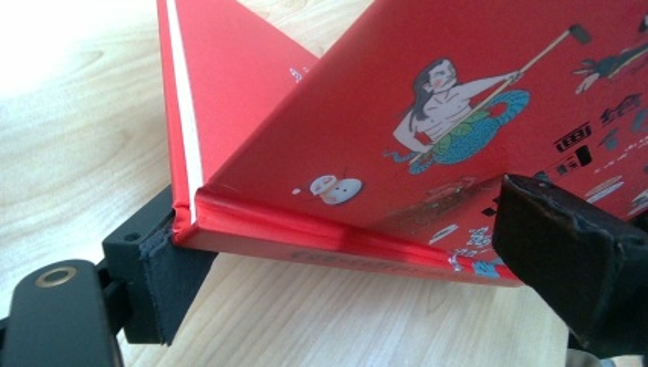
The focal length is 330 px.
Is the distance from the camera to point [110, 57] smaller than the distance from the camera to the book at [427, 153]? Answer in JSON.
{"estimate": false}
